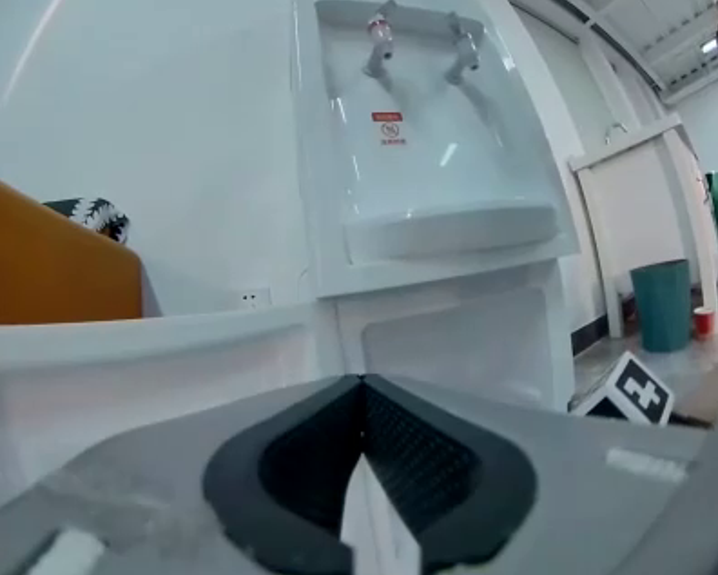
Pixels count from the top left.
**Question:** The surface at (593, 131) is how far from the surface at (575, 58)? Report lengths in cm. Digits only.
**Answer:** 117.2

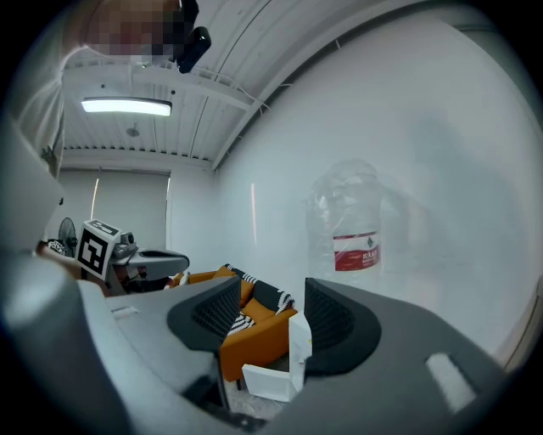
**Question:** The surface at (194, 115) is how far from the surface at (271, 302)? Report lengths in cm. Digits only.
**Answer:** 262.0

